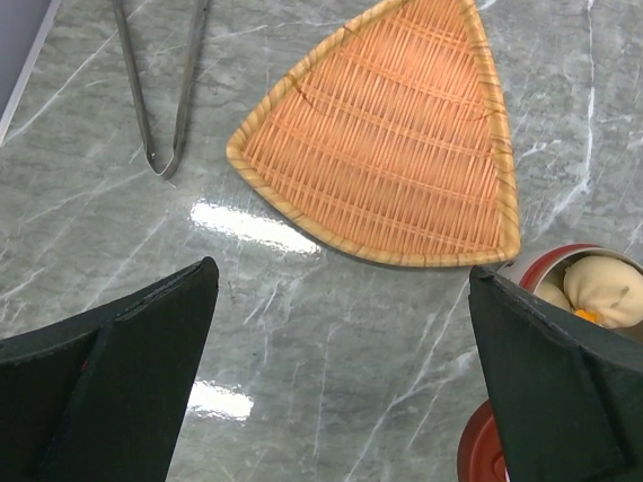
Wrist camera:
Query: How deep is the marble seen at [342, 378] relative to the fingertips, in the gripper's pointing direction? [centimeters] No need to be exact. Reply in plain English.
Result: The axial distance from the jaws to the marble seen at [342, 378] is 4 centimeters.
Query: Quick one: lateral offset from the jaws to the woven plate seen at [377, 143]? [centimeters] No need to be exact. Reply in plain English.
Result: The side offset from the fingertips to the woven plate seen at [377, 143] works out to 2 centimeters right.
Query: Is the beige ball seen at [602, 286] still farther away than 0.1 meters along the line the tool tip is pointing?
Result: no
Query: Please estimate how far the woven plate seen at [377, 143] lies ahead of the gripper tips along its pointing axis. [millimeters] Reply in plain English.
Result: To be level with the woven plate seen at [377, 143], the gripper must still advance 199 millimeters.
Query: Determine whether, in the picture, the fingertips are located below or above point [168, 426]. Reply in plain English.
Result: The fingertips appear above point [168, 426] in the picture.
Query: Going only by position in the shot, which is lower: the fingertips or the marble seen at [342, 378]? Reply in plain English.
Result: In the shot, the marble seen at [342, 378] appears lower than the fingertips.
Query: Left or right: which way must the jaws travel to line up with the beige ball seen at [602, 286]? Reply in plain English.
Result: The beige ball seen at [602, 286] is positioned to the gripper's right.
